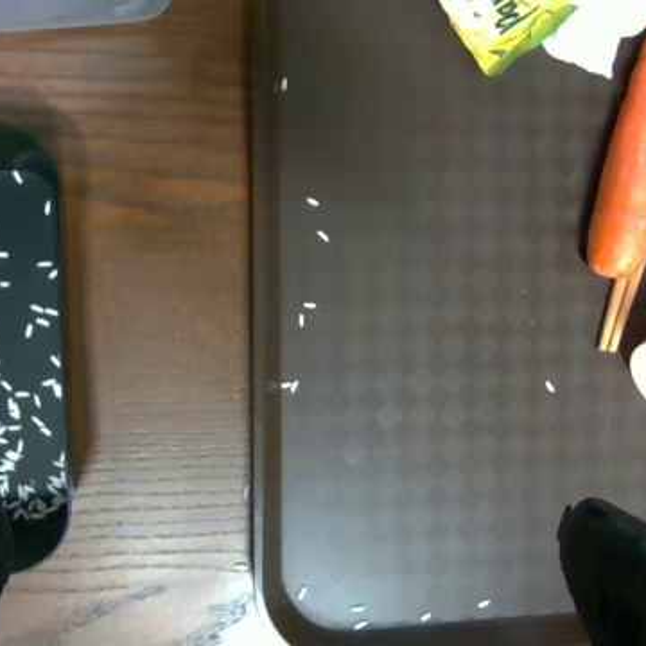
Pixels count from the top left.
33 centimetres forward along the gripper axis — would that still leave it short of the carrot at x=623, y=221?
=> no
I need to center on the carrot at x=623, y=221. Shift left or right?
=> right
